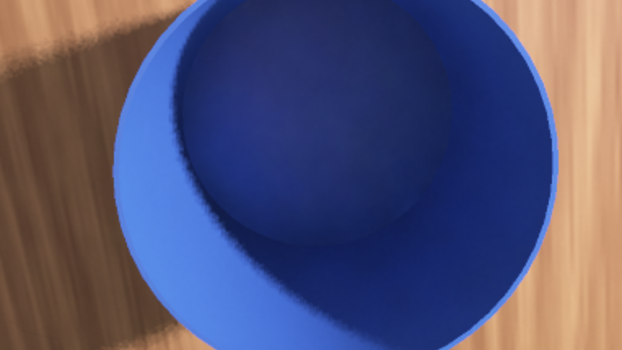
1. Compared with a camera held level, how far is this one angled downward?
76 deg.
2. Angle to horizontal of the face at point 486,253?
89 deg.
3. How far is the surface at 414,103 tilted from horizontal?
0 deg.
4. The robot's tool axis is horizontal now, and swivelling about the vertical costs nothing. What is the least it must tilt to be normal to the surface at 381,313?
1 deg.
